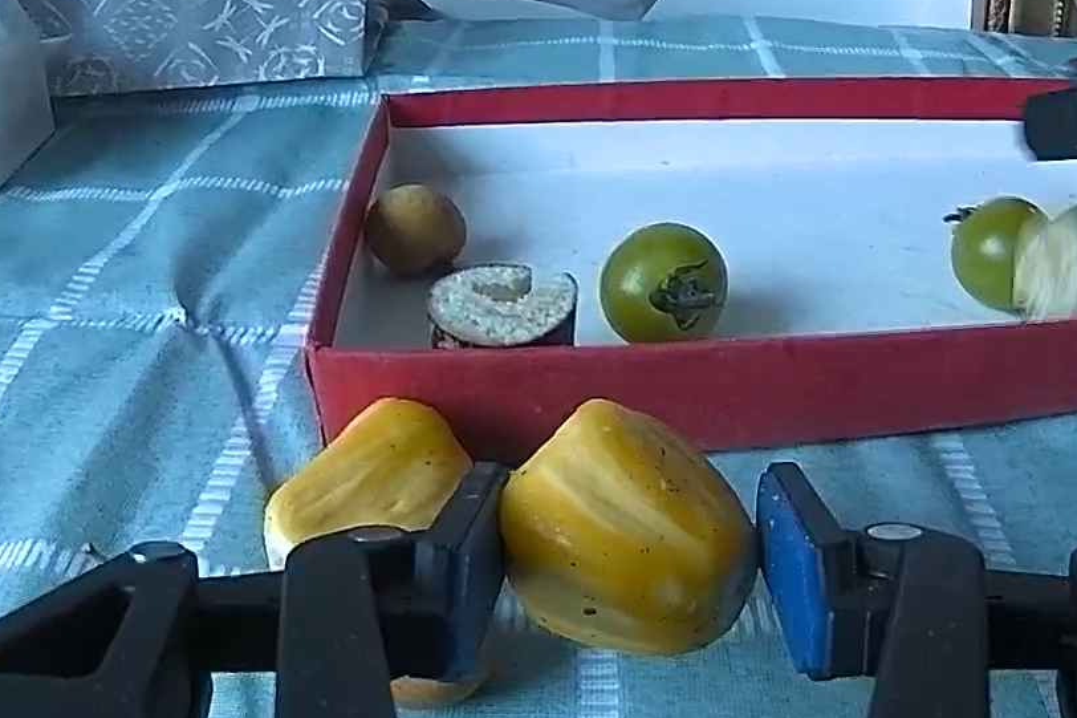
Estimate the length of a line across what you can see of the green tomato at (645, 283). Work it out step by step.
True size: about 3.4 cm
Endpoints: (598, 286), (726, 278)
Size in the image = sqrt((726 - 598)^2 + (286 - 278)^2) = 128 px
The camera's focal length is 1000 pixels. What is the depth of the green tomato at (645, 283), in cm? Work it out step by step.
Distance = focal length * true size / size in the image = 1000 * 3.4 / 128 = 26.6 cm
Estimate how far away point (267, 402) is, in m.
0.247
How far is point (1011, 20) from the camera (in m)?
0.696
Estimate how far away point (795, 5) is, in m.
0.781
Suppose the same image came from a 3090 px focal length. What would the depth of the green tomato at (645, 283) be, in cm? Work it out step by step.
Distance = focal length * true size / size in the image = 3090 * 3.4 / 128 = 82.1 cm
